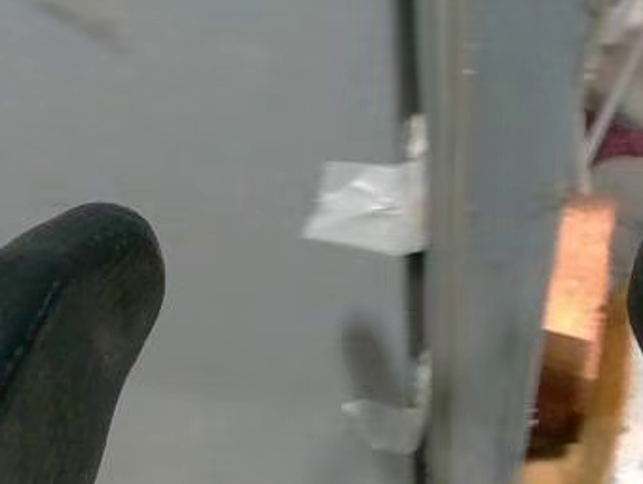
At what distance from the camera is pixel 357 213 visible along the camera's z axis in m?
0.225

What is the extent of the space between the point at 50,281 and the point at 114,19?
5.29 inches

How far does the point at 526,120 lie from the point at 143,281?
0.120m

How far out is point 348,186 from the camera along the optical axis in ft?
0.710

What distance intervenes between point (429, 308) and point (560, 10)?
0.121 m

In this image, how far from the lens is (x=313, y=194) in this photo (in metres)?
0.222

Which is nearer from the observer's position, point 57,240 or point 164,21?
point 57,240

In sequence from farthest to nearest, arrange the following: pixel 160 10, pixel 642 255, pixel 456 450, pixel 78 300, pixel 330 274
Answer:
pixel 456 450 → pixel 330 274 → pixel 160 10 → pixel 642 255 → pixel 78 300

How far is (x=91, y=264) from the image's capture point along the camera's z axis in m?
0.082

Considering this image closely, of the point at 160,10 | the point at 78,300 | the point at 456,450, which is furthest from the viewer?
the point at 456,450

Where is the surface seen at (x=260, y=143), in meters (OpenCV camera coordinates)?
(-0.017, -0.027, 0.212)

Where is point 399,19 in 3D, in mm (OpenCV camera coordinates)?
(17, -50, 170)

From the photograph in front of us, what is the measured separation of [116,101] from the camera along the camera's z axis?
0.213 meters

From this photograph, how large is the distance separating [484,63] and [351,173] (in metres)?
0.053

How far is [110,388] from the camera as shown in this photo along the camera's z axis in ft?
0.302

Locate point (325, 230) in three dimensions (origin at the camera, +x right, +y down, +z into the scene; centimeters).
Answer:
(0.1, -0.4, 23.4)

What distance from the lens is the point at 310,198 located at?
224mm

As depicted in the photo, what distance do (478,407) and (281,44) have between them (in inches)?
6.89

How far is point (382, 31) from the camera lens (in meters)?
0.173

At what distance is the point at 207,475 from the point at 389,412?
0.458 feet

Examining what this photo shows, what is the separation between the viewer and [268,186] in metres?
0.224

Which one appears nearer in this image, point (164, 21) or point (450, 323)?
point (164, 21)

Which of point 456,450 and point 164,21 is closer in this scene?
point 164,21
